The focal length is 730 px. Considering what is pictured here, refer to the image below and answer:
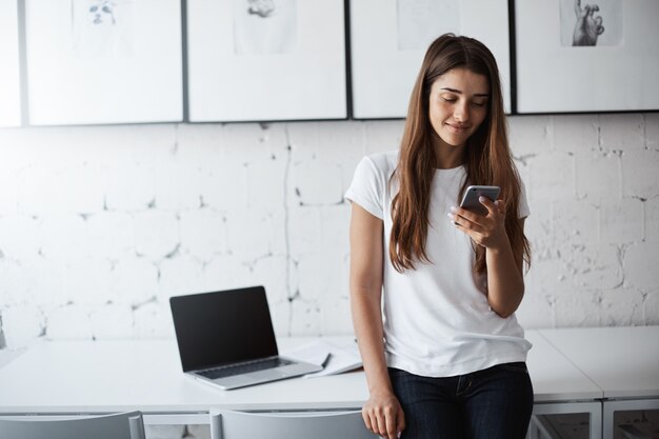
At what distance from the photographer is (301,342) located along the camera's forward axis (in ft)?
6.79

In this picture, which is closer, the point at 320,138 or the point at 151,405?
the point at 151,405

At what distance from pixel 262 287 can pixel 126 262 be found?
482mm

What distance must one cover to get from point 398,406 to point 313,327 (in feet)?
2.49

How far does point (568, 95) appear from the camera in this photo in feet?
6.79

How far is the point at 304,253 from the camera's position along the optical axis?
2.15m

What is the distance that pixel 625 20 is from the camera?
81.1 inches

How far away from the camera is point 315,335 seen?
2.17 m

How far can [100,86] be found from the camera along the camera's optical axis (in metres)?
2.07

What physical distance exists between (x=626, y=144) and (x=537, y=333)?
0.61 metres

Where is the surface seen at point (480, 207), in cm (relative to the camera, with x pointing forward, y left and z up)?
(145, -30, 2)

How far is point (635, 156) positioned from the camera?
7.00 ft

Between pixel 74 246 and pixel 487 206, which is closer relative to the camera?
pixel 487 206

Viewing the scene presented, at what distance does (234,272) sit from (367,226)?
709 mm

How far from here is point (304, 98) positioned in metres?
2.06

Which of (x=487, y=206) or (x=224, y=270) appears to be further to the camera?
(x=224, y=270)

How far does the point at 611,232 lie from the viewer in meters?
2.15

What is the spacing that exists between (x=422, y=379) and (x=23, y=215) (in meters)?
1.31

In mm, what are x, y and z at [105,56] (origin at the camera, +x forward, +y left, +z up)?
(2068, 631, 460)

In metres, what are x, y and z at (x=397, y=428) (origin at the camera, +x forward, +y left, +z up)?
(1.42, -0.13, -0.40)

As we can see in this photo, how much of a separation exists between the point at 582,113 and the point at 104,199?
1.39 meters
